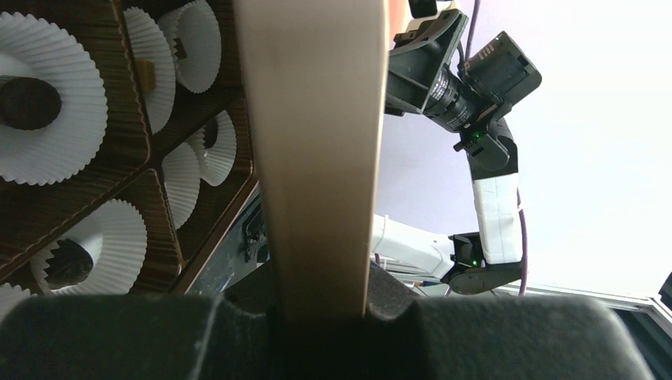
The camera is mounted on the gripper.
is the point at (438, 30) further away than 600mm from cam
Nope
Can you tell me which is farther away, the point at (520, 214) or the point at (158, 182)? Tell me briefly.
The point at (520, 214) sits farther back.
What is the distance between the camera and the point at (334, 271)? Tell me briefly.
The depth is 68mm.
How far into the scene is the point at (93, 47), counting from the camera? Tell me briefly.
I'd say 177mm.
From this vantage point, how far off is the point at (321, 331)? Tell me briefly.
The point at (321, 331) sits about 76mm away.
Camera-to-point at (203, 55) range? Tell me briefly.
302mm from the camera.
